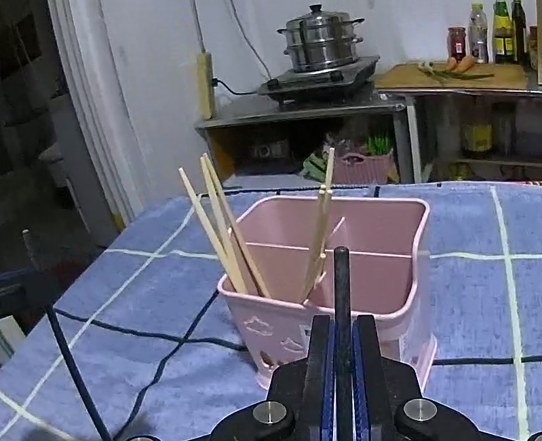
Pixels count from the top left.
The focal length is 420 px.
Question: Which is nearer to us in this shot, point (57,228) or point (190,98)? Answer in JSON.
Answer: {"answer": "point (190,98)"}

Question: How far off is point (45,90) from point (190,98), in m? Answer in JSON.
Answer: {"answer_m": 2.00}

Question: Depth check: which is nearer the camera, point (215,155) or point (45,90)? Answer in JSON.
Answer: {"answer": "point (215,155)"}

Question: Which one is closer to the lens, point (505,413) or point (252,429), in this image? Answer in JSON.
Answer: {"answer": "point (252,429)"}

